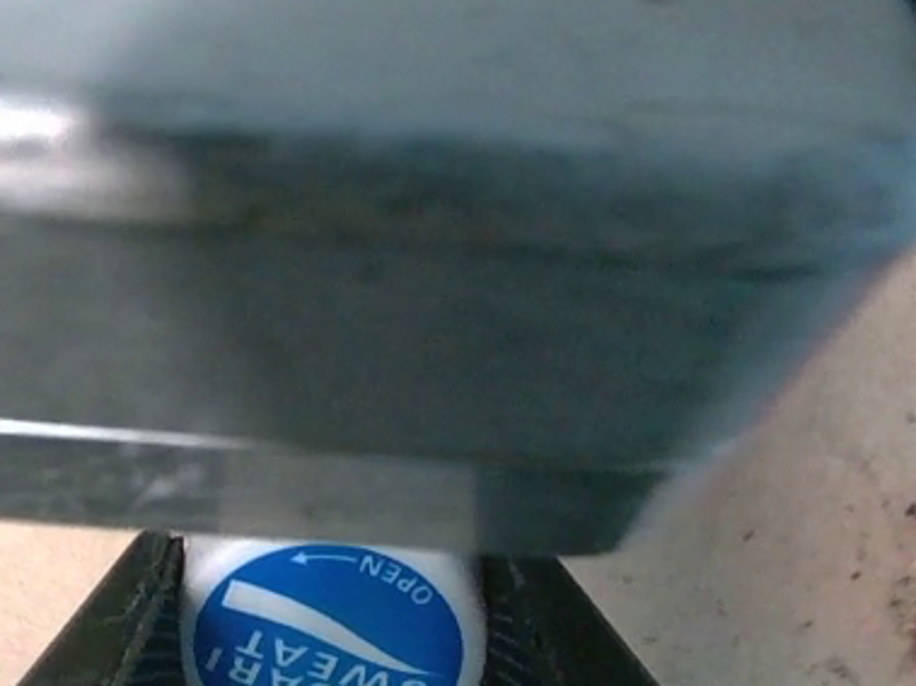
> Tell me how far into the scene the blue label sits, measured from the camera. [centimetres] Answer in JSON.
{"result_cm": 6.9}
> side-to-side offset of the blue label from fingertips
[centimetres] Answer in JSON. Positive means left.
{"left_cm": 0.4}
